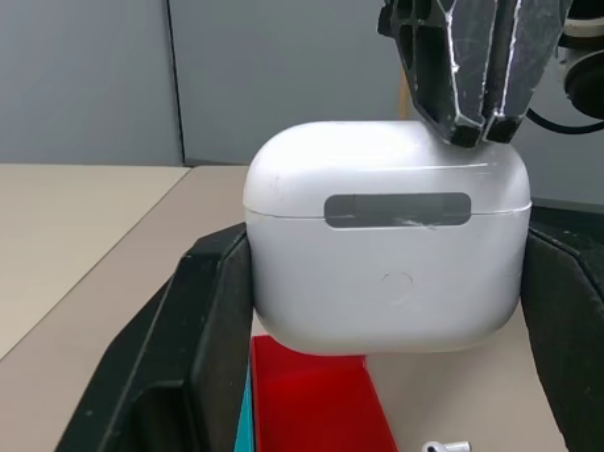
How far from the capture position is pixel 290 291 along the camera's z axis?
0.093 m

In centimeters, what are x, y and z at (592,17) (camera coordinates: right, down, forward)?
(14.9, -10.7, 25.2)

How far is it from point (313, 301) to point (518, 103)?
4.8 cm

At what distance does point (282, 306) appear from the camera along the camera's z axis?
0.309ft

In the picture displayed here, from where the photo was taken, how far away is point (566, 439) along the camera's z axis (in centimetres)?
7.3

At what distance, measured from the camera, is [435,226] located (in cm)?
8.7

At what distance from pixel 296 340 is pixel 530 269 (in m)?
0.044

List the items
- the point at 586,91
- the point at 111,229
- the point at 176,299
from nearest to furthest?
the point at 176,299 < the point at 586,91 < the point at 111,229

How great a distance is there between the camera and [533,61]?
80 mm

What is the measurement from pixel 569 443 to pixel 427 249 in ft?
0.117

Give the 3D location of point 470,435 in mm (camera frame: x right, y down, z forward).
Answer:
(85, 107, 260)

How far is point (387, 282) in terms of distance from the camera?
0.297ft

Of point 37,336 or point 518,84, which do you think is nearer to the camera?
point 518,84

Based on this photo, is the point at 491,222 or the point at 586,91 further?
the point at 586,91

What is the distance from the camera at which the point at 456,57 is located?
0.080m

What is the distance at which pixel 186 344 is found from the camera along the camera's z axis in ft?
0.216

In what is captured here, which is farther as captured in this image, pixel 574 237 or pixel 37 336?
pixel 37 336

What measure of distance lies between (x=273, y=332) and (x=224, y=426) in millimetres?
27

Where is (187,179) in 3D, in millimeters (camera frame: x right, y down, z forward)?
(-140, -58, 652)

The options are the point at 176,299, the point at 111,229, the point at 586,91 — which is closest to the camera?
the point at 176,299

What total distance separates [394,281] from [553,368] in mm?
29

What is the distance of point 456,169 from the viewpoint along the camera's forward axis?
0.276ft

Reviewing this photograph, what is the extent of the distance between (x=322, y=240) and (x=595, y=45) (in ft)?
0.864
